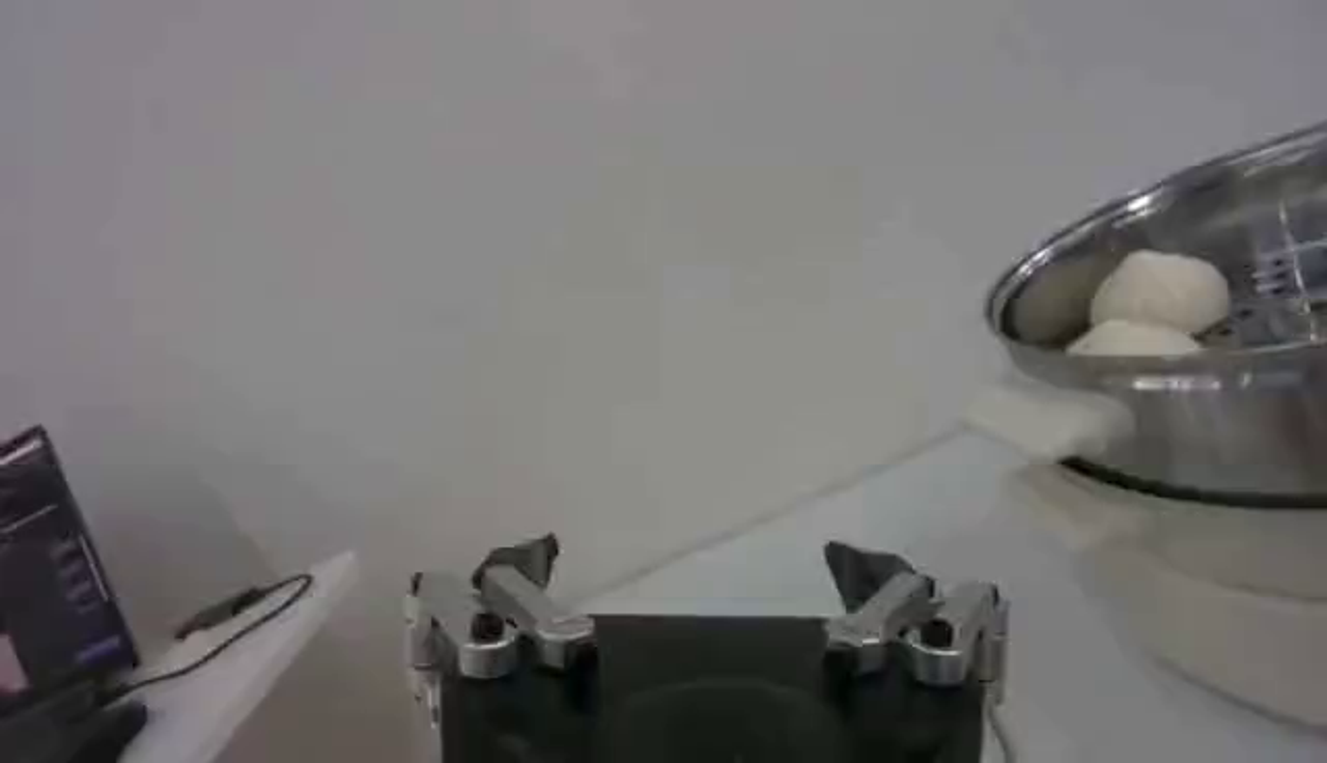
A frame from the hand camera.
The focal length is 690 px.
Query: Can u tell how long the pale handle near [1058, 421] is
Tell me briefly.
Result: About 70 millimetres, I think.
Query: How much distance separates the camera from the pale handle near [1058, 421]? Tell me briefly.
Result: Somewhere near 316 millimetres.
